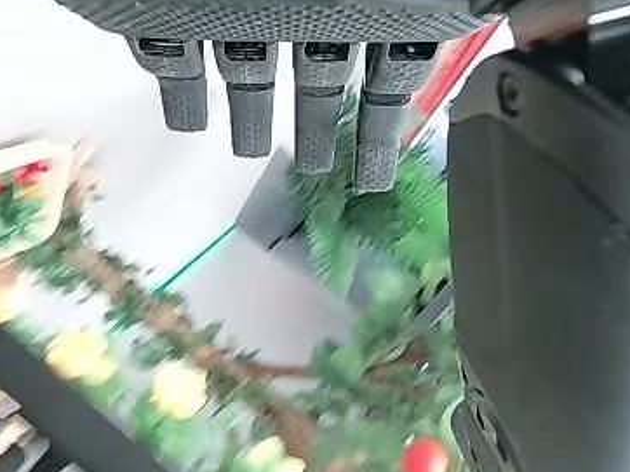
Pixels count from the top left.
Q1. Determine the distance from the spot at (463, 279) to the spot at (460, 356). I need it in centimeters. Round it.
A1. 2 centimeters.

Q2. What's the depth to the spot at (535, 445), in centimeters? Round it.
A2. 9 centimeters.

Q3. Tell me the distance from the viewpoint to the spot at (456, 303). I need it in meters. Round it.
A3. 0.10 meters.

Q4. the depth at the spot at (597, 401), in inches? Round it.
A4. 3 inches.

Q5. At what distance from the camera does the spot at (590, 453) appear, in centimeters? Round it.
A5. 7 centimeters.

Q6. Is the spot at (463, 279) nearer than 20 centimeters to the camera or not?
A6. Yep.

